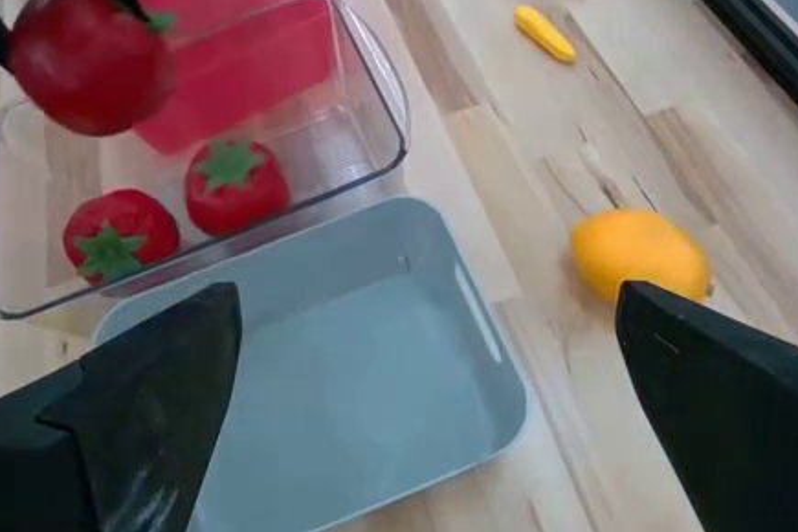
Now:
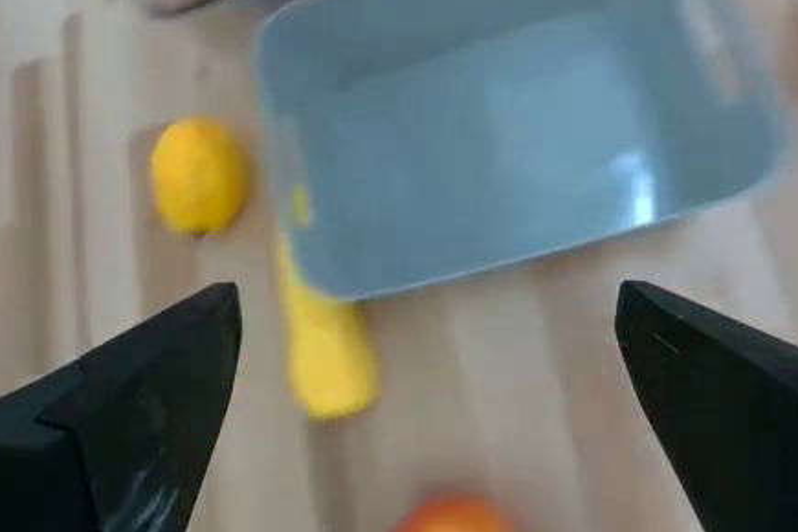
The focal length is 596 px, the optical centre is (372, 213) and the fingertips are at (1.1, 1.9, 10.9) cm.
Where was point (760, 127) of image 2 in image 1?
[517, 382]
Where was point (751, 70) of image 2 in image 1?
[501, 338]
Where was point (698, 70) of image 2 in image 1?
[477, 331]
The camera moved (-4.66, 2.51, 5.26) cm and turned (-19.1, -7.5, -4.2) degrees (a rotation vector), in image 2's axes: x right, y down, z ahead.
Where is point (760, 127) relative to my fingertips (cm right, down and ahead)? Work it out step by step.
Match in image 1: (517, 382)
Lens distortion: small
Without the rotation = (517, 382) rotated by (19.1, 7.5, 4.2) degrees = (590, 194)
Parallax in x = 590 - 760 = -170 px
Pixels from centre = 590 - 372 = 218 px
Depth = (focal length * move right - pixels from centre * move ahead) / parallax = (596 * (-4.66) - 218 * 5.26) / (-170) = (-2777.36 - 1146.68) / (-170) = -3924.04 / (-170) = 23.1 cm
Right of the camera ~ 15.2 cm
Down from the camera ~ -3.4 cm
From the fingertips = (right, down, depth) - fingertips = (15.2, -3.4, 23.1) - (1.1, 1.9, 10.9) = (14.1, -5.3, 12.2) cm
Between the fingers? no
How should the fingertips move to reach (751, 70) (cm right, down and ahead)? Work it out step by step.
Match in image 1: (501, 338)
Lens distortion: small
Without the rotation = (501, 338) rotated by (19.1, 7.5, 4.2) degrees = (581, 150)
Parallax in x = 581 - 751 = -170 px
Pixels from centre = 581 - 372 = 209 px
Depth = (focal length * move right - pixels from centre * move ahead) / parallax = (596 * (-4.66) - 209 * 5.26) / (-170) = (-2777.36 - 1099.34) / (-170) = -3876.7 / (-170) = 22.8 cm
Right of the camera = (x - centre x) * depth / focal length = (751 - 372) * 22.8 / 596 = 14.5 cm
Down from the camera = (y - centre y) * depth / focal length = (70 - 213) * 22.8 / 596 = -5.5 cm
From the fingertips = (right, down, depth) - fingertips = (14.5, -5.5, 22.8) - (1.1, 1.9, 10.9) = (13.4, -7.4, 11.9) cm
Between the fingers? no
